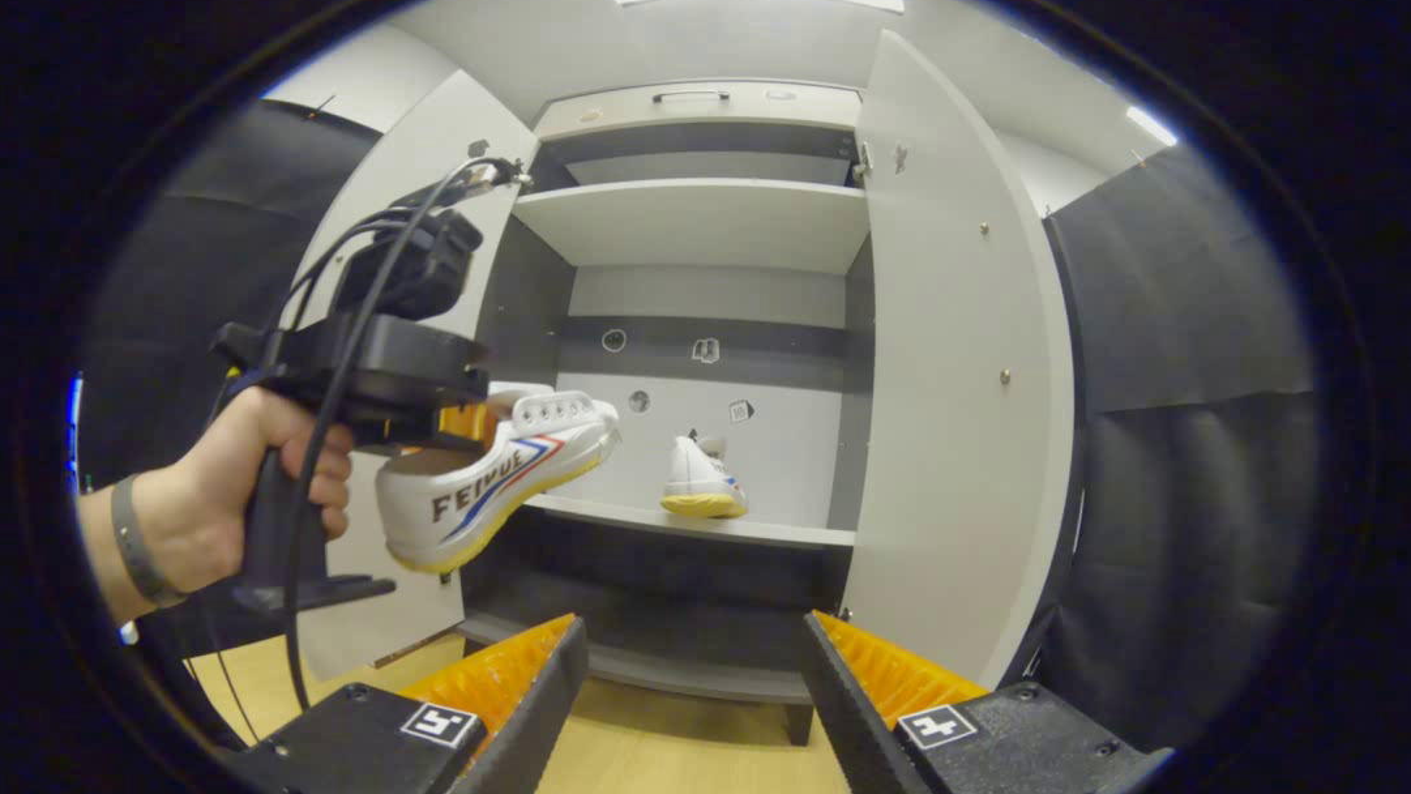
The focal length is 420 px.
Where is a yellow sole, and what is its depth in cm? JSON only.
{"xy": [702, 506], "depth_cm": 38.7}
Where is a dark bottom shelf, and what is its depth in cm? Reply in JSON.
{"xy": [661, 660], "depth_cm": 42.8}
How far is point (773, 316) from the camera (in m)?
0.650
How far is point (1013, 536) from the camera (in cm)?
13.9
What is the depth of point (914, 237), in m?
0.251
